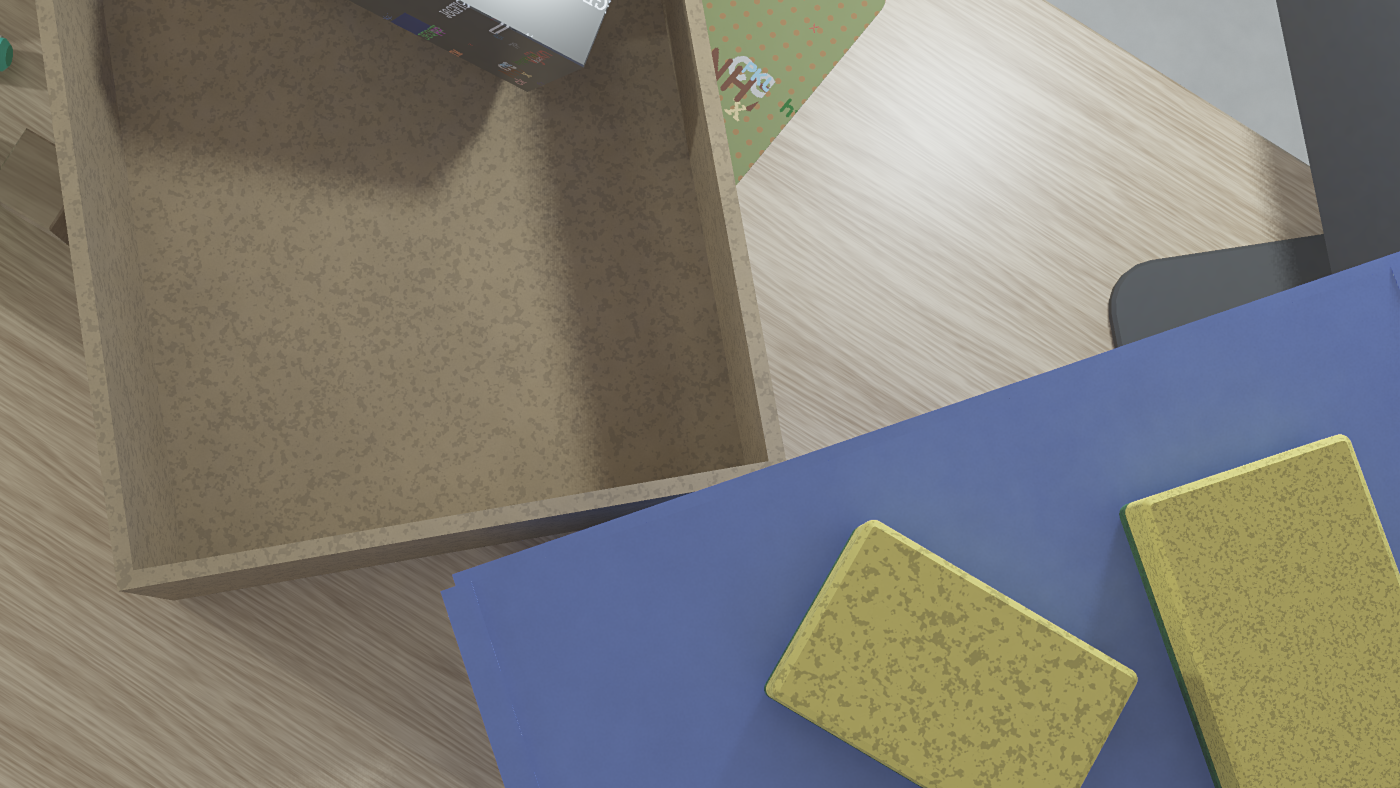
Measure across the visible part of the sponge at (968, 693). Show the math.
Actual size: about 8.8 cm
Endpoints: (812, 602), (1091, 766)
Apparent size = sqrt((1091 - 812)^2 + (766 - 602)^2) = 324 px
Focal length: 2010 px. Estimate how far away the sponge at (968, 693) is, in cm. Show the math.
Depth = focal length * actual size / apparent size = 2010 * 8.8 / 324 = 54.6 cm
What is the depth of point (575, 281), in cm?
102.9
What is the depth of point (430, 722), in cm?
99.9
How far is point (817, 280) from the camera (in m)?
1.04
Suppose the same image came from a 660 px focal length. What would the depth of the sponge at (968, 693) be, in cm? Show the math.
Depth = focal length * actual size / apparent size = 660 * 8.8 / 324 = 17.9 cm
